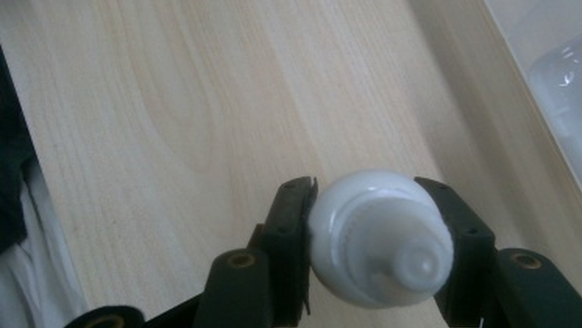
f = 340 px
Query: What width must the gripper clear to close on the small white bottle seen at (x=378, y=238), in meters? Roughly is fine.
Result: 0.03 meters
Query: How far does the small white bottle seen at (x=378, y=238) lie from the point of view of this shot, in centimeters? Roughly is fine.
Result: About 7 centimeters.
